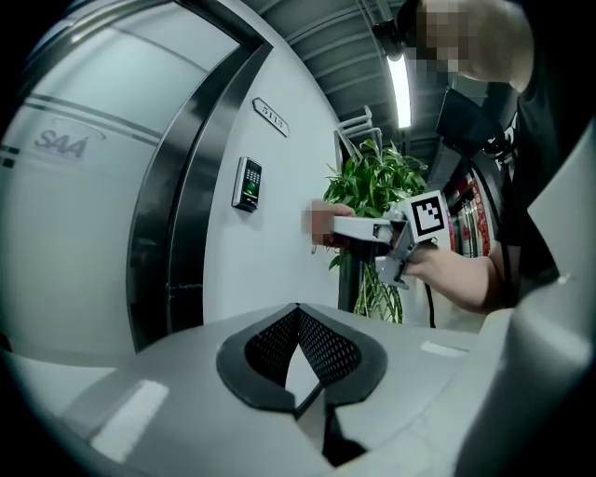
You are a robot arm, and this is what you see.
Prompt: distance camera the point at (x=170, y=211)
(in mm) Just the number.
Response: 276

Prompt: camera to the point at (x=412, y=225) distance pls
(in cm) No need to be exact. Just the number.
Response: 17

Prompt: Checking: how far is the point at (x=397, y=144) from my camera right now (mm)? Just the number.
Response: 2072

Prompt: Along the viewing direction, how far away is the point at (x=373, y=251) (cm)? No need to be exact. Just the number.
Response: 23

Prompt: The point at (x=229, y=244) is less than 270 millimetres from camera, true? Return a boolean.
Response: false

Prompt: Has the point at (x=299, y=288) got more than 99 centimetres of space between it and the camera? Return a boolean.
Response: false

